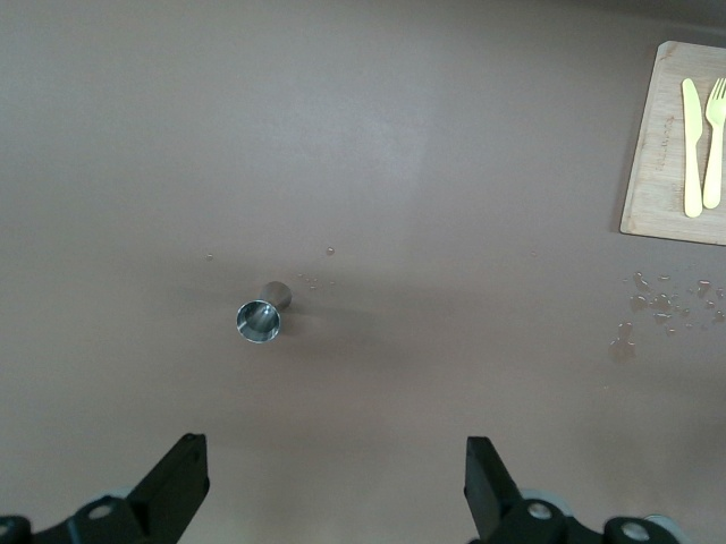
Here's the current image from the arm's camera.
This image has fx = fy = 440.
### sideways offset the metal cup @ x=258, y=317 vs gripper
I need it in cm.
11.3 cm left, more or less.

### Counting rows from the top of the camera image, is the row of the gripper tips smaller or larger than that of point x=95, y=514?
The row number is smaller for the gripper tips.

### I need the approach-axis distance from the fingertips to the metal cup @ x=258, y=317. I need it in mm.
328 mm.

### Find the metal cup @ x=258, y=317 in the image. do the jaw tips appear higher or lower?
In the image, the jaw tips appear lower than the metal cup @ x=258, y=317.

